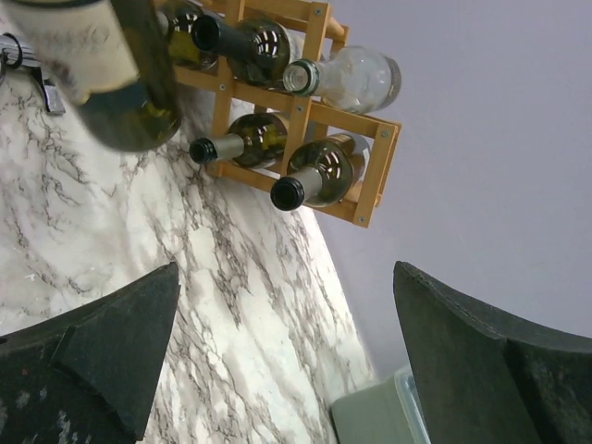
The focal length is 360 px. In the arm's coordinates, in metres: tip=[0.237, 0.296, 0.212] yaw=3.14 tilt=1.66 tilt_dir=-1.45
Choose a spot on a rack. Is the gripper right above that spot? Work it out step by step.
Rack: pixel (311, 18)
Where the gripper would land: (33, 396)
Error right in the picture ≈ -0.005 m (measured parallel to the ground, though from here the point appears right of the landing spot)
Error up in the picture ≈ 0.352 m
Picture right, in the arm's axes = (cos(yaw), sin(yaw)) = (cos(3.14), sin(3.14)) = (-1.000, 0.002)
Picture up, in the arm's axes = (-sin(yaw), cos(yaw)) = (-0.002, -1.000)
Move = error right * picture right + error up * picture up = -0.005 * (-1.000, 0.002) + 0.352 * (-0.002, -1.000) = (0.004, -0.352) m
New position = tip + move = (0.237, 0.296) + (0.004, -0.352) = (0.241, -0.056) m
Length of the move = sqrt(0.004^2 + (-0.352)^2) = 0.352 m
Lined up (within 0.02 m)? 0.352 >= 0.02, so no
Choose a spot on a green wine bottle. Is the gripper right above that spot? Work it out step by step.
Green wine bottle: pixel (260, 46)
Where the gripper would land: (33, 396)
Error right in the picture ≈ -0.021 m (measured parallel to the ground, though from here the point appears right of the landing spot)
Error up in the picture ≈ 0.318 m
Picture right, in the arm's axes = (cos(yaw), sin(yaw)) = (cos(3.14), sin(3.14)) = (-1.000, 0.002)
Picture up, in the arm's axes = (-sin(yaw), cos(yaw)) = (-0.002, -1.000)
Move = error right * picture right + error up * picture up = -0.021 * (-1.000, 0.002) + 0.318 * (-0.002, -1.000) = (0.020, -0.318) m
New position = tip + move = (0.237, 0.296) + (0.020, -0.318) = (0.257, -0.022) m
Length of the move = sqrt(0.020^2 + (-0.318)^2) = 0.319 m
Lined up (within 0.02 m)? 0.319 >= 0.02, so no
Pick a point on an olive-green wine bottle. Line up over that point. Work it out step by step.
Olive-green wine bottle: pixel (326, 166)
Where the gripper would land: (33, 396)
Error right in the picture ≈ 0.094 m
Error up in the picture ≈ 0.221 m
Picture right, in the arm's axes = (cos(yaw), sin(yaw)) = (cos(3.14), sin(3.14)) = (-1.000, 0.002)
Picture up, in the arm's axes = (-sin(yaw), cos(yaw)) = (-0.002, -1.000)
Move = error right * picture right + error up * picture up = 0.094 * (-1.000, 0.002) + 0.221 * (-0.002, -1.000) = (-0.094, -0.221) m
New position = tip + move = (0.237, 0.296) + (-0.094, -0.221) = (0.143, 0.075) m
Length of the move = sqrt((-0.094)^2 + (-0.221)^2) = 0.240 m
Lined up before moving (within 0.02 m)? 0.240 >= 0.02, so no
